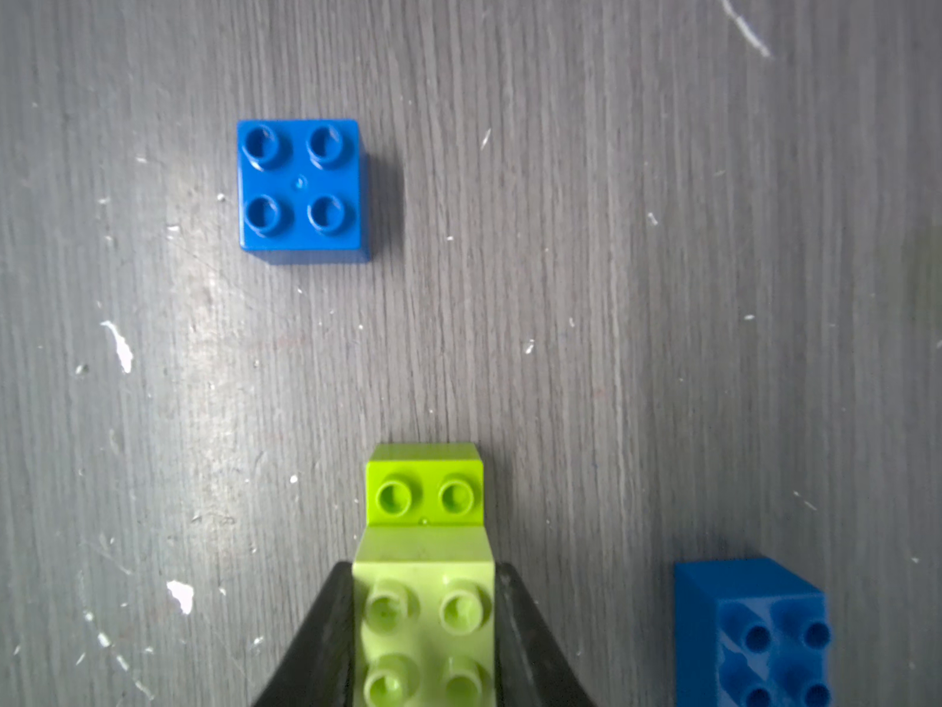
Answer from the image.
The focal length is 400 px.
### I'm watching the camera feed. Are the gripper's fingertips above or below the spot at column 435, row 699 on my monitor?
Above

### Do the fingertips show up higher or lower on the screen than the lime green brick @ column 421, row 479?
Lower

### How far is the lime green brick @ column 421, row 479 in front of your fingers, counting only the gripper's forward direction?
0.7 in

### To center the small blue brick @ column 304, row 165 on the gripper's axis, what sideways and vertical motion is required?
Left 1.4 in / up 3.3 in

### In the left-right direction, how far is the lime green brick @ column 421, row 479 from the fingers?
Left 0.2 in

